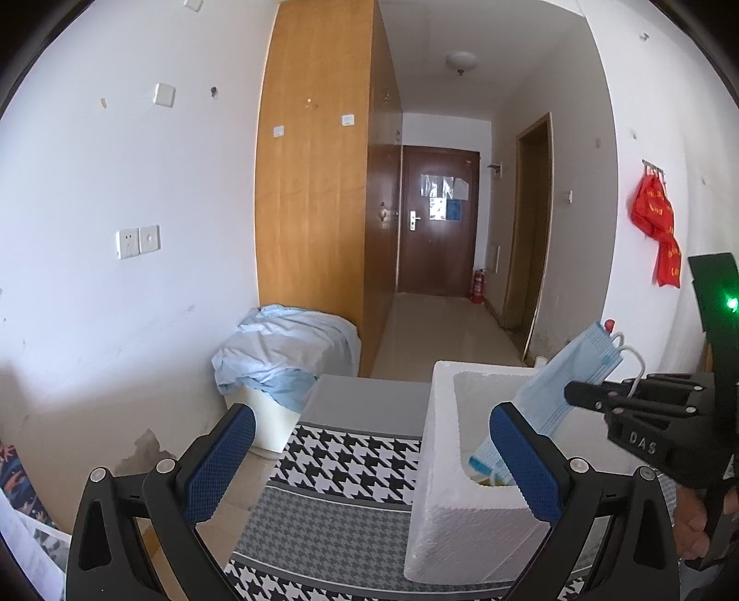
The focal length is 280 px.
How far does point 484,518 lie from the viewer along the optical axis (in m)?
0.126

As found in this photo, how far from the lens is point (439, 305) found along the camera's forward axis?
11.339 feet

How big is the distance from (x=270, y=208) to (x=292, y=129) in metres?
0.433

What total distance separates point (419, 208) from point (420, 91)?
156.7cm

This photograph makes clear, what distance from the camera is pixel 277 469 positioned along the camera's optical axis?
32.2cm

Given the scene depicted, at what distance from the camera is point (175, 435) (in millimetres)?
852

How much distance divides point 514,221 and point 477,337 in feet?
4.013

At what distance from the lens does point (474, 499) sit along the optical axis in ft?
0.425

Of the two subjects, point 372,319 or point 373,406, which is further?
point 372,319

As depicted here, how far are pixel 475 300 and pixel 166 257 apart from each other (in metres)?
3.495

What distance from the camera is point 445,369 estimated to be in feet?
0.883

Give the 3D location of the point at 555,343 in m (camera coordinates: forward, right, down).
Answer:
(1.629, 1.243, 0.148)

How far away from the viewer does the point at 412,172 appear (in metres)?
3.354

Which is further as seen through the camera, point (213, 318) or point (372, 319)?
point (372, 319)

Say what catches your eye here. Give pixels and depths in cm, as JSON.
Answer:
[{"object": "foam box", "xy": [443, 462], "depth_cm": 15.9}, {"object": "masks", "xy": [554, 383], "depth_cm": 18.5}]

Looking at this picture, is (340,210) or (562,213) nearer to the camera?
(340,210)

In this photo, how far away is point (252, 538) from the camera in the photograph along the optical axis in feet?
0.724

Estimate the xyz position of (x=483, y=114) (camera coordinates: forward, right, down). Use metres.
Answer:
(2.744, 1.440, -2.665)
